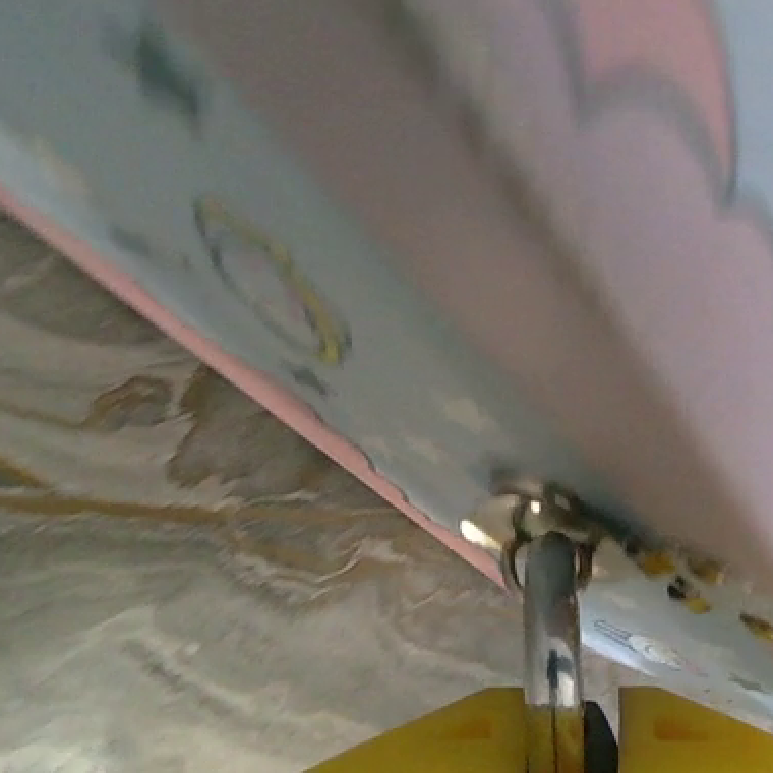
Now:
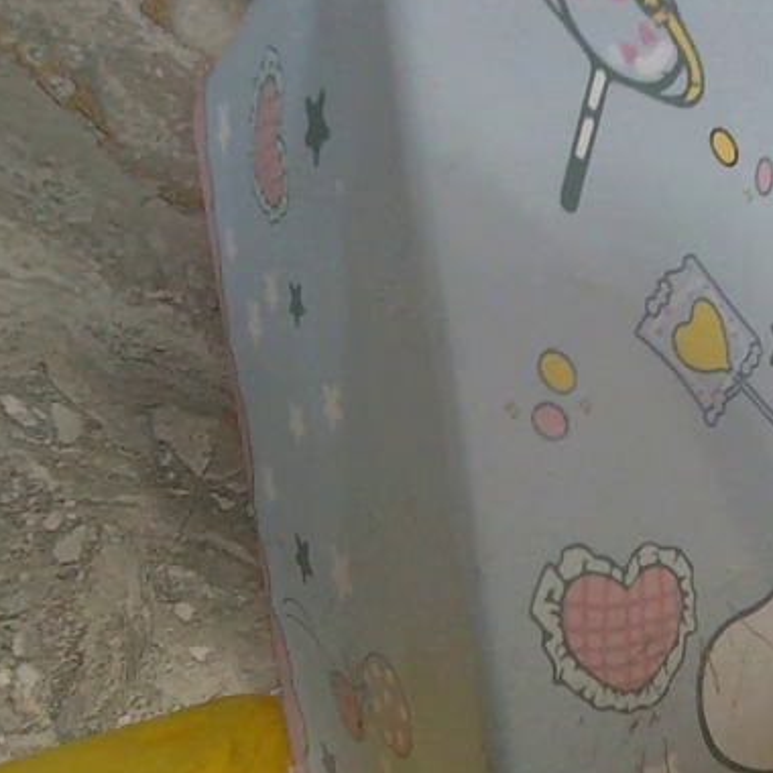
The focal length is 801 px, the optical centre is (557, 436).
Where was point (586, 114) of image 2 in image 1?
out of view
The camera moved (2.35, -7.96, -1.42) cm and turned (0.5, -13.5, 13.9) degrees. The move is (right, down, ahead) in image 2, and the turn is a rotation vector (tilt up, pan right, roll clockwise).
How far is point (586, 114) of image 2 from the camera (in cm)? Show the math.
Match in image 1: out of view, so can't triangulate
Estimated depth ≈ 7.0 cm
